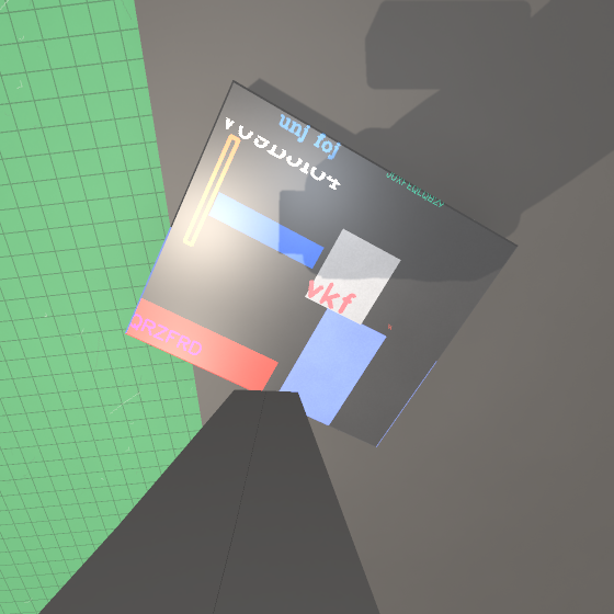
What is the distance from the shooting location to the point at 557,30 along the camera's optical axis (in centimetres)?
17.9

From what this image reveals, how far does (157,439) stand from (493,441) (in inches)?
7.72

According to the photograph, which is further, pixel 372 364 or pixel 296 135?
pixel 372 364

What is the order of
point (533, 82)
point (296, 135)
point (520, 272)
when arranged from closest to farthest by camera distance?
point (296, 135), point (533, 82), point (520, 272)

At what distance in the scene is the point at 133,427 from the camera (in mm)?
245

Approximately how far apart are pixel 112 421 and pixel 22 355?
5.9 centimetres

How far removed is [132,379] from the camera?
0.771ft

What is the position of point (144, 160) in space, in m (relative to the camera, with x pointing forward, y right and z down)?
(0.197, -0.075, -0.068)

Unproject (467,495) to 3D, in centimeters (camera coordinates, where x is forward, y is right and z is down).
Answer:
(26.1, 9.8, 11.5)

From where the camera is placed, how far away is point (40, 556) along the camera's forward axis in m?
0.28

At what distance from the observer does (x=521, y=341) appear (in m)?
0.23

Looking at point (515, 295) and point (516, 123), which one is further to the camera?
point (515, 295)

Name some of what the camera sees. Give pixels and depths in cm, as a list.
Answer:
- box [313,271]: 18.2 cm

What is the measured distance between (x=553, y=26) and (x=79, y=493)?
34.6 cm

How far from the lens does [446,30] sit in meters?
0.18

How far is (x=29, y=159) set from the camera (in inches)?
7.74

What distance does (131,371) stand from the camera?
23.3cm

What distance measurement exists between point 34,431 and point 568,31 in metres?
0.33
